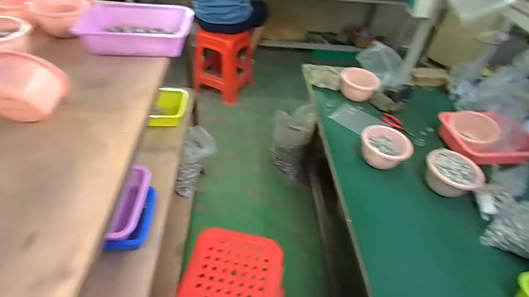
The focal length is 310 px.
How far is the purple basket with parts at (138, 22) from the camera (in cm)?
93.7
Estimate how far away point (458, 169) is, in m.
0.950
